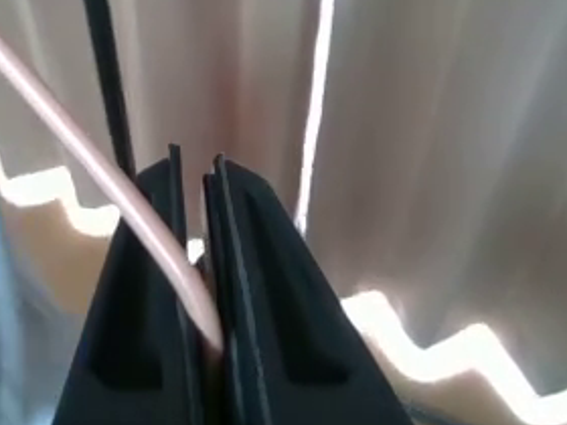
The distance from the camera to the spot at (x=349, y=41) is 67 centimetres.
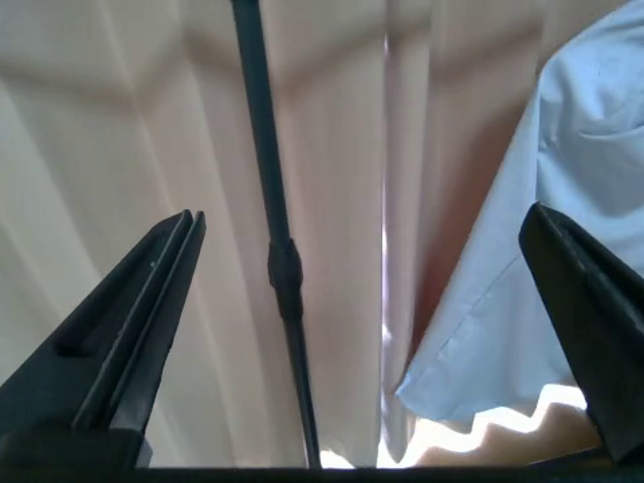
The distance from the camera to the spot at (x=336, y=188) is 64 centimetres.
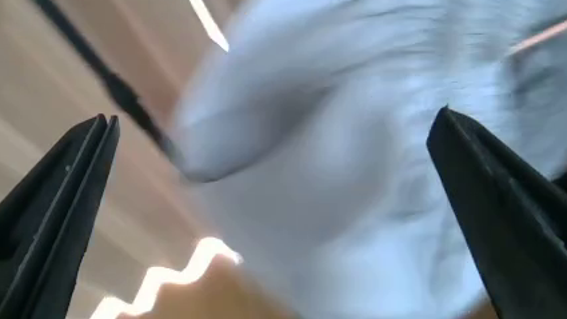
The distance from the camera to the spot at (x=154, y=212) is 110 centimetres.
